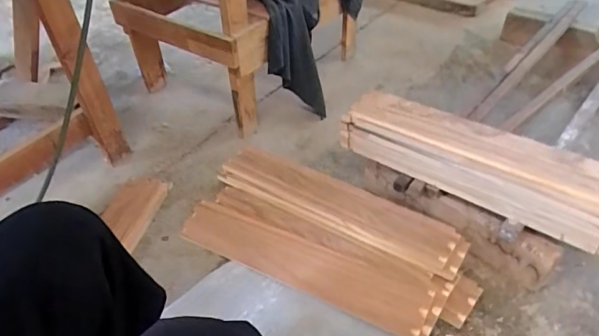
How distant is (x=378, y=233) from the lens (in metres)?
0.899

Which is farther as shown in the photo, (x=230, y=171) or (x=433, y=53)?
(x=433, y=53)

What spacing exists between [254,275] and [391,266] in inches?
10.62

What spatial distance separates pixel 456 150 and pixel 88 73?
83.9 cm

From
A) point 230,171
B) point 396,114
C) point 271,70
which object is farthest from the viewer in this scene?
point 271,70

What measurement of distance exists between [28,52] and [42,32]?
0.083 m

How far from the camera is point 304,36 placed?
3.719 ft

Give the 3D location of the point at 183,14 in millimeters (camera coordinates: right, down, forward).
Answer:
(-435, -573, 1669)

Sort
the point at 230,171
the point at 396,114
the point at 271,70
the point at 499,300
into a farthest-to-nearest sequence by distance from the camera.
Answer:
the point at 271,70, the point at 230,171, the point at 396,114, the point at 499,300

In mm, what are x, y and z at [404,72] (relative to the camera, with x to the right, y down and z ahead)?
(335, -306, 1468)

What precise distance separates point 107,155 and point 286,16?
0.575 m

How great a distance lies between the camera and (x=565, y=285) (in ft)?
2.854

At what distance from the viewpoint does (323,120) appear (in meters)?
1.309

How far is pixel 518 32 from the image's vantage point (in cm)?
151.6

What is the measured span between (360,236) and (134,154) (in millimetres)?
646

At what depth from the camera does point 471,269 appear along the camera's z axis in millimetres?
902

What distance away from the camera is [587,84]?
4.239ft

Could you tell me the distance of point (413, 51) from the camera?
1482 mm

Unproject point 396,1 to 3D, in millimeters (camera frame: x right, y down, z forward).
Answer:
(370, -639, 1765)

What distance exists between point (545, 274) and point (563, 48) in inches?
34.79

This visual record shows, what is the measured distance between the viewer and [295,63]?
1.174m

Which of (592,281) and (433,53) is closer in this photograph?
(592,281)
